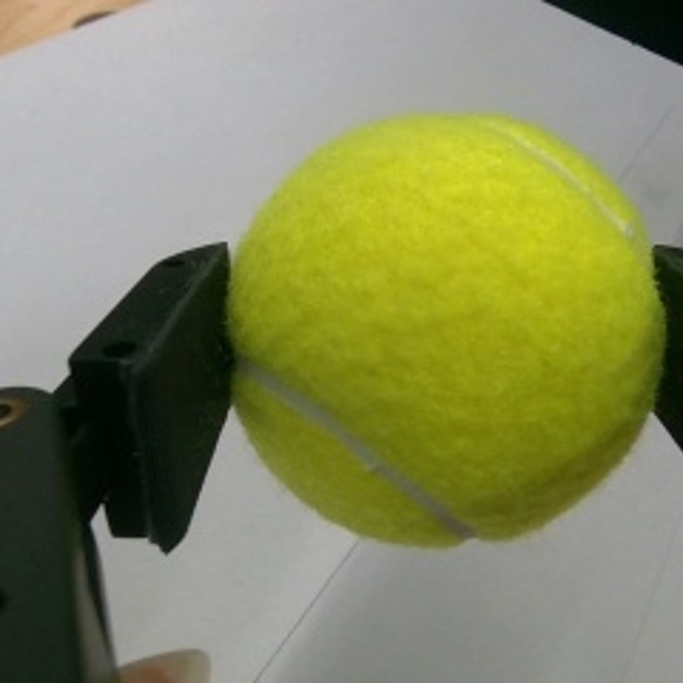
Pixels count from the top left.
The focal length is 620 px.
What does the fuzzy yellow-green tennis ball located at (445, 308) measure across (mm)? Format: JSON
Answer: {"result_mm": 64}
